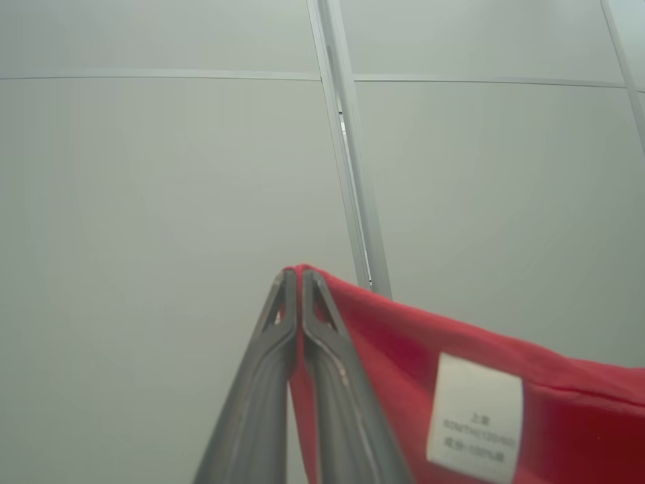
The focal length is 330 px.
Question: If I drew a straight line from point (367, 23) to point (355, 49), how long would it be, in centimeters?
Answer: The distance is about 9.1 cm.

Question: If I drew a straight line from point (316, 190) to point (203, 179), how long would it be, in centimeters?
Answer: The distance is about 23.6 cm.

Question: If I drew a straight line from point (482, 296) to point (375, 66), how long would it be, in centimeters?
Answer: The distance is about 61.9 cm.

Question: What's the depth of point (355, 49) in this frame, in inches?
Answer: Roughly 32.7 in from the viewpoint.

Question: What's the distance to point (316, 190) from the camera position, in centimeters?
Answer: Roughly 72.5 cm from the viewpoint.

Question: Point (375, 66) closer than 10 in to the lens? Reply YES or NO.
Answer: NO.

